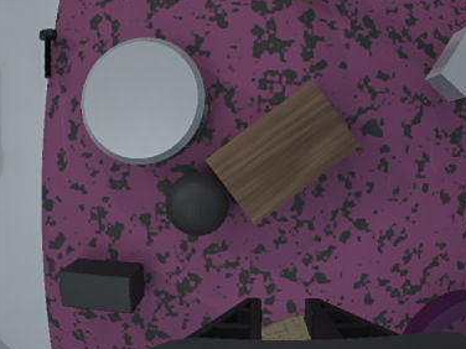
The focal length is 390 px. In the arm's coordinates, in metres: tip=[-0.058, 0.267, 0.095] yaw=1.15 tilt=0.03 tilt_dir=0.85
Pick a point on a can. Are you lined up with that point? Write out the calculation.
Can: pixel (144, 102)
Going straight down, the gripper lands at: (262, 231)
Offset right in the image ≈ -0.079 m
Offset up in the image ≈ 0.088 m
Image right, in the arm's axes = (cos(yaw), sin(yaw)) = (cos(1.15), sin(1.15)) = (0.408, 0.913)
Image up, in the arm's axes = (-sin(yaw), cos(yaw)) = (-0.913, 0.408)
Move = offset right × image right + offset up × image up = -0.079 × (0.408, 0.913) + 0.088 × (-0.913, 0.408) = (-0.113, -0.036) m
New position = tip + move = (-0.058, 0.267) + (-0.113, -0.036) = (-0.171, 0.231) m
Distance to move = √((-0.113)² + (-0.036)²) = 0.119 m
Lined up (within 0.02 m)? 0.119 ≥ 0.02, so no
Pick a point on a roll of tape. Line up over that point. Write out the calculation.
Roll of tape: pixel (461, 307)
Going straight down, the gripper lands at: (262, 231)
Offset right in the image ≈ 0.160 m
Offset up in the image ≈ -0.059 m
Image right, in the arm's axes = (cos(yaw), sin(yaw)) = (cos(1.15), sin(1.15)) = (0.408, 0.913)
Image up, in the arm's axes = (-sin(yaw), cos(yaw)) = (-0.913, 0.408)
Move = offset right × image right + offset up × image up = 0.160 × (0.408, 0.913) + (-0.059) × (-0.913, 0.408) = (0.119, 0.122) m
New position = tip + move = (-0.058, 0.267) + (0.119, 0.122) = (0.061, 0.389) m
Distance to move = √(0.119² + 0.122²) = 0.170 m
Lined up already (within 0.02 m)? 0.170 ≥ 0.02, so no
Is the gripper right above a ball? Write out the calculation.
Ball: pixel (197, 203)
Going straight down, the gripper lands at: (262, 231)
Offset right in the image ≈ -0.042 m
Offset up in the image ≈ 0.025 m
Image right, in the arm's axes = (cos(yaw), sin(yaw)) = (cos(1.15), sin(1.15)) = (0.408, 0.913)
Image up, in the arm's axes = (-sin(yaw), cos(yaw)) = (-0.913, 0.408)
Move = offset right × image right + offset up × image up = -0.042 × (0.408, 0.913) + 0.025 × (-0.913, 0.408) = (-0.040, -0.028) m
New position = tip + move = (-0.058, 0.267) + (-0.040, -0.028) = (-0.098, 0.239) m
Distance to move = √((-0.040)² + (-0.028)²) = 0.049 m
Lined up (within 0.02 m)? 0.049 ≥ 0.02, so no
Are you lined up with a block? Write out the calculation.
Block: pixel (283, 152)
Going straight down, the gripper lands at: (262, 231)
Offset right in the image ≈ 0.011 m
Offset up in the image ≈ 0.057 m
Image right, in the arm's axes = (cos(yaw), sin(yaw)) = (cos(1.15), sin(1.15)) = (0.408, 0.913)
Image up, in the arm's axes = (-sin(yaw), cos(yaw)) = (-0.913, 0.408)
Move = offset right × image right + offset up × image up = 0.011 × (0.408, 0.913) + 0.057 × (-0.913, 0.408) = (-0.048, 0.033) m
New position = tip + move = (-0.058, 0.267) + (-0.048, 0.033) = (-0.106, 0.300) m
Distance to move = √((-0.048)² + 0.033²) = 0.058 m
Lined up (within 0.02 m)? 0.058 ≥ 0.02, so no
